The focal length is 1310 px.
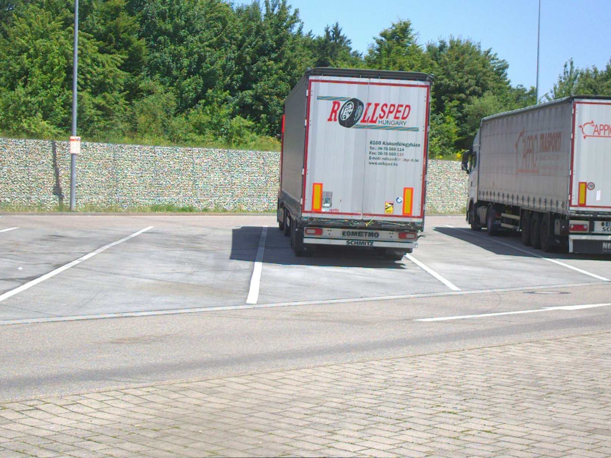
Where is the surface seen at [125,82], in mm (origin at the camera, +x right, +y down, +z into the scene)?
(-7302, -5919, 52934)

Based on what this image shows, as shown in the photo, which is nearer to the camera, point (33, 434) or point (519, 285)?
point (33, 434)

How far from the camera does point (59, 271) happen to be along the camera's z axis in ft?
74.7

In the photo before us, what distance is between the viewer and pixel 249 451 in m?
7.19

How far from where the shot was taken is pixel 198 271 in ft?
79.0

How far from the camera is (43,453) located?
708cm

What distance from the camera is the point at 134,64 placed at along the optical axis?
183 ft

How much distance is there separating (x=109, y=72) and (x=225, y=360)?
42.5 metres

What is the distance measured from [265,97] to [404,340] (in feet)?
152

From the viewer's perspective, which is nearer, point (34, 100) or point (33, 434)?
point (33, 434)

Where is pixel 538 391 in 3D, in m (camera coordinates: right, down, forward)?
(1.73, 1.20, 9.77)

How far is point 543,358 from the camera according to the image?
11643 millimetres

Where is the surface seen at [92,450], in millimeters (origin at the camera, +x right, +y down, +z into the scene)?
(-1160, 1196, 7101)

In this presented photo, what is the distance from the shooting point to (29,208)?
46.1m

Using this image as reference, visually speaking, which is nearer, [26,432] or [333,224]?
[26,432]

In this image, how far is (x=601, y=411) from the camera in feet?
29.3

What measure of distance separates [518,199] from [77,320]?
25.7 metres

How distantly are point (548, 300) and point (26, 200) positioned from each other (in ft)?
97.8

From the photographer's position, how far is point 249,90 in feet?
196

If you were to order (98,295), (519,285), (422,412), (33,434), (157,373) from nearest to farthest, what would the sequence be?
(33,434) → (422,412) → (157,373) → (98,295) → (519,285)

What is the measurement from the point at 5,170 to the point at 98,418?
39.4 meters

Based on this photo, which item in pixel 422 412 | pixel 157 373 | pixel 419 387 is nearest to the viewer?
pixel 422 412

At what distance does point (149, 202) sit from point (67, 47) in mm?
6890
